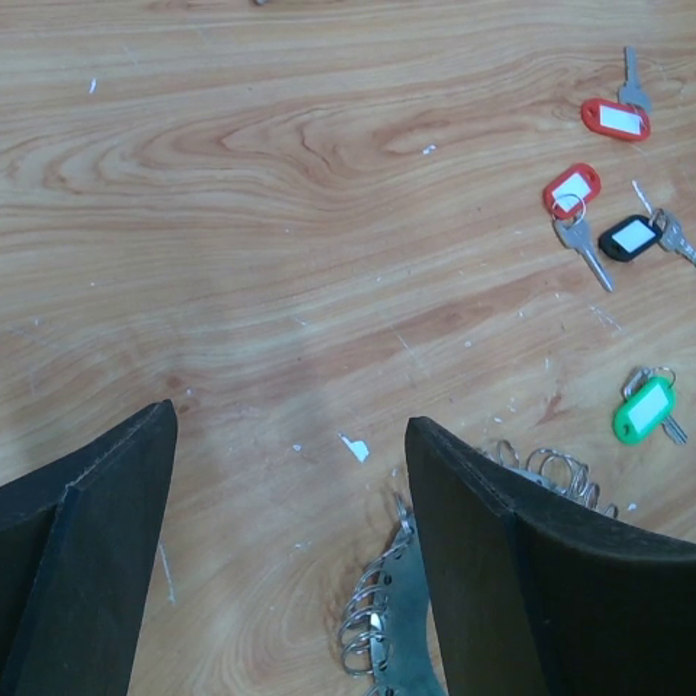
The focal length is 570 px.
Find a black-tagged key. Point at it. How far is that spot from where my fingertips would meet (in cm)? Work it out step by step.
Where the fingertips would meet: pixel (287, 423), depth ≈ 14.9 cm
Black-tagged key: pixel (634, 235), depth ≈ 32.9 cm
Forward = object depth - fingertip depth = 32.9 - 14.9 = 18.0 cm
Right of the fingertips ≈ 20.3 cm
Down from the fingertips ≈ -8.8 cm
Distance = √(forward² + right² + down²) = √(18.0² + 20.3² + (-8.8)²) = 28.5 cm
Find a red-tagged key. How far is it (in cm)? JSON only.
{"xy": [611, 119], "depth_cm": 34.2}
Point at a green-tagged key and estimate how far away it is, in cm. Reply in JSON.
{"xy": [647, 409], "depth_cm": 30.8}
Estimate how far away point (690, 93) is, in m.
0.38
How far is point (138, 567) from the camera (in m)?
0.12
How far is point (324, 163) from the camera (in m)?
0.27
